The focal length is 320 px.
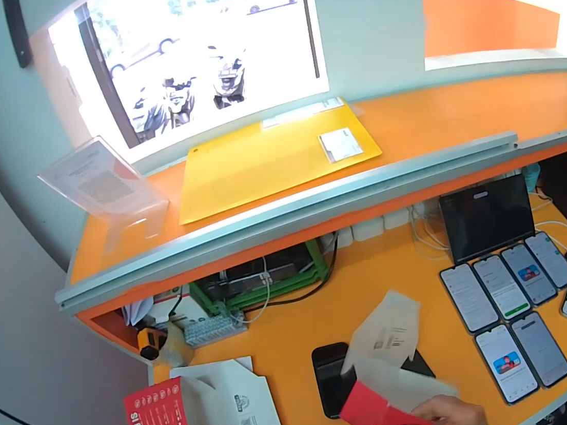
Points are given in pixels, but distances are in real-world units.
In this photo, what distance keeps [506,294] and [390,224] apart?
13.28 inches

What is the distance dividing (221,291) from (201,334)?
11.2cm

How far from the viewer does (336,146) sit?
20.50 inches

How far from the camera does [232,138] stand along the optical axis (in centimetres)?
62.1

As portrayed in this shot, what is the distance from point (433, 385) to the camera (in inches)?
16.65

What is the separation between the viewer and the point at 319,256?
2.128 ft

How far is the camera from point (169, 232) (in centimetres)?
52.2

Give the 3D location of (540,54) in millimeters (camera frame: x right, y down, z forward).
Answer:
(713, -495, 607)

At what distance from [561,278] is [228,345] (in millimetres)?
786

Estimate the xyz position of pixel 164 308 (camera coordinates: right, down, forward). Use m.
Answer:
(-0.274, 0.203, 0.640)

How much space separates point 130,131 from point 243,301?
76.89 inches

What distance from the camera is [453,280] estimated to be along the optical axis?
1.969ft

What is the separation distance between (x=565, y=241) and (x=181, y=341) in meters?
0.971

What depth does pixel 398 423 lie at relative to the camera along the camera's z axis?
0.913 feet

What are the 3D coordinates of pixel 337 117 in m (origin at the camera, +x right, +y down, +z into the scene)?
(0.098, -0.183, 0.582)

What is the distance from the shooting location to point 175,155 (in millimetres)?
644

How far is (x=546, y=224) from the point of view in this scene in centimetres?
59.0
